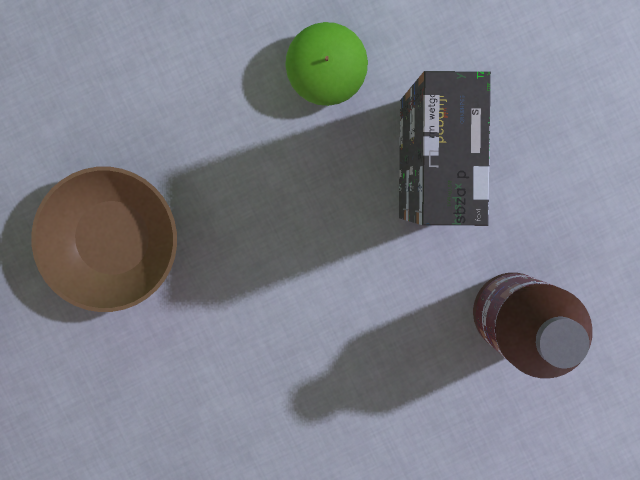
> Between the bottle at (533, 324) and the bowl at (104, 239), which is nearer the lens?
The bottle
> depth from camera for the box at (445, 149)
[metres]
0.649 metres
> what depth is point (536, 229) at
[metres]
0.849 metres
